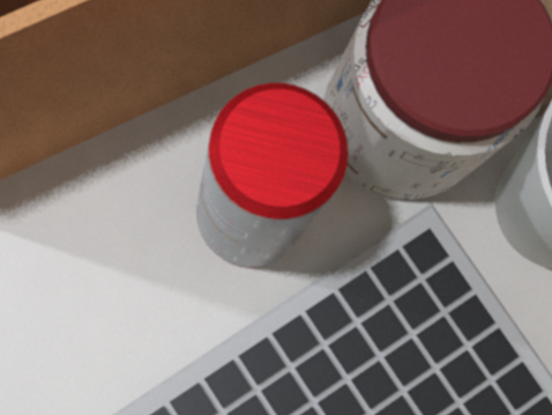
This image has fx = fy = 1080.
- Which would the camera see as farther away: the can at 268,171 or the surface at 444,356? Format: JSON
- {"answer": "surface at 444,356"}
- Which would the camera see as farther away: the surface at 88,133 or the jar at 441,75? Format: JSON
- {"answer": "surface at 88,133"}
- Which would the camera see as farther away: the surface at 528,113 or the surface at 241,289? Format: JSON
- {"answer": "surface at 241,289"}
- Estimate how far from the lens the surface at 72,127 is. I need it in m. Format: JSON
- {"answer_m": 0.497}
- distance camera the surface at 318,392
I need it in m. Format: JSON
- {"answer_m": 0.501}
